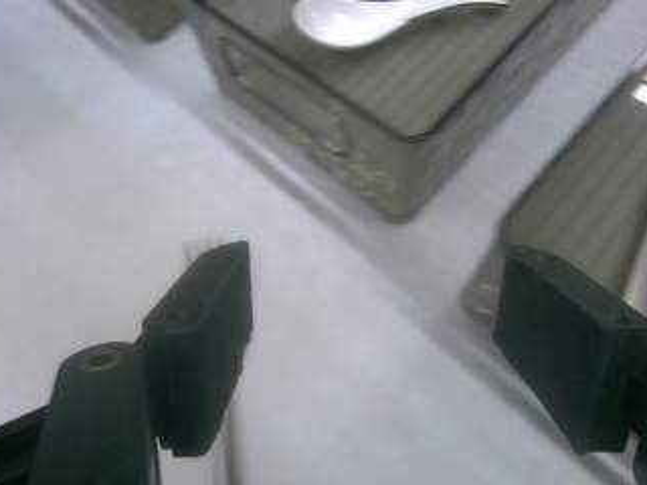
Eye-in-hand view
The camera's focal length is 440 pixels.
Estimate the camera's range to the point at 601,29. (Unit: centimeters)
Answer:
approx. 26.5 cm
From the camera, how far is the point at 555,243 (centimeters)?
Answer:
approx. 21.5 cm
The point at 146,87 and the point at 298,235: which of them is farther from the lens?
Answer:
the point at 146,87
